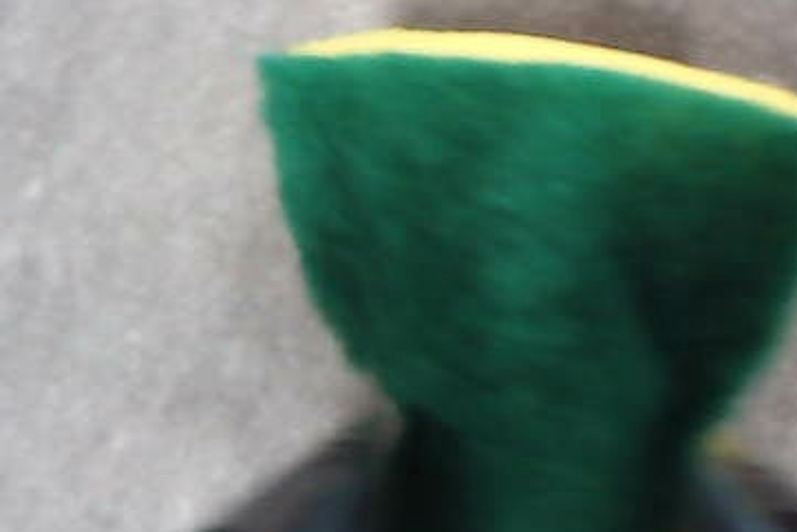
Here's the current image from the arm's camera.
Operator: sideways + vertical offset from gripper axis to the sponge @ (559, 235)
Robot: right by 0.4 cm, up by 2.4 cm
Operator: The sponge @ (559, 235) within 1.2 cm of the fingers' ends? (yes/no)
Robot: no
